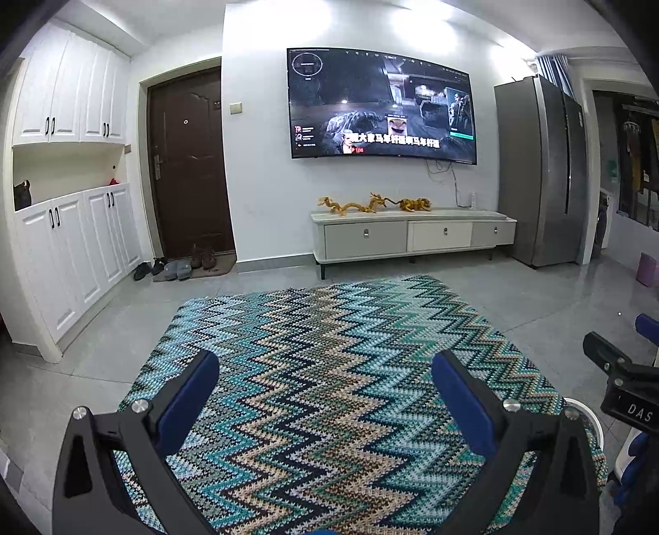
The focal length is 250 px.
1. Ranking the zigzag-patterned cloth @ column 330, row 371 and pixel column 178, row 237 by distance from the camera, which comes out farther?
pixel column 178, row 237
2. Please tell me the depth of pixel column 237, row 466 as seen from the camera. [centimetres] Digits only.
19.0
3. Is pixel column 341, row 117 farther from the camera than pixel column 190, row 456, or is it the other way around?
pixel column 341, row 117
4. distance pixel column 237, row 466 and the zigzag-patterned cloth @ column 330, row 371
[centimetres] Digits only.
17.6
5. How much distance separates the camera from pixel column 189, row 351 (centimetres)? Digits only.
35.8
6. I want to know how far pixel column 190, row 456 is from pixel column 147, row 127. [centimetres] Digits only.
283.8
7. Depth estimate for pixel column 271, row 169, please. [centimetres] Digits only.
165.1
